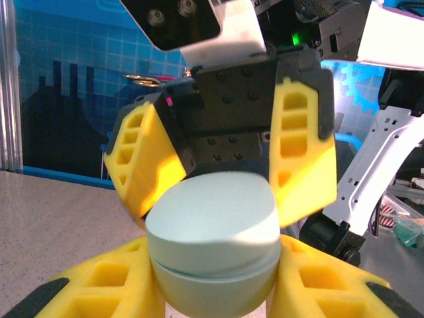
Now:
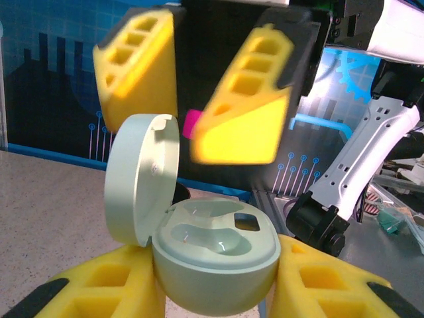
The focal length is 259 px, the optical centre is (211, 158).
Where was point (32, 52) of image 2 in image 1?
[47, 79]
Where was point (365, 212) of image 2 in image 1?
[380, 225]
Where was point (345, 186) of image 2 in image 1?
[355, 201]
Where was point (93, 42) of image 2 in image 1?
[103, 67]
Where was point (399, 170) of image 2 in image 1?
[413, 180]
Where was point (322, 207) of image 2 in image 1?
[335, 223]
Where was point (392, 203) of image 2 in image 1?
[408, 214]
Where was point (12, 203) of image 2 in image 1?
[27, 226]
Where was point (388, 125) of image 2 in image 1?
[396, 136]
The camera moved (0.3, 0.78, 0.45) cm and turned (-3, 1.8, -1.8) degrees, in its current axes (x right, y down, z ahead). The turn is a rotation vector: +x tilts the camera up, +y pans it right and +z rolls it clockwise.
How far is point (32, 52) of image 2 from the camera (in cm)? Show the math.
Same point in image 1: (47, 79)
Lens distortion: small
With the camera's turn undone = (47, 79) rotated by (3, -1.8, 1.8) degrees = (35, 57)
Disparity in y = 57 - 52 = 5 px, too small to triangulate
Depth ≈ 63.4 cm
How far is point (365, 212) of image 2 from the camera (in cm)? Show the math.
Same point in image 1: (380, 225)
Lens distortion: small
With the camera's turn undone = (380, 225) rotated by (3, -1.8, 1.8) degrees = (365, 215)
Disparity in y = 215 - 212 = 3 px, too small to triangulate
Depth ≈ 74.3 cm
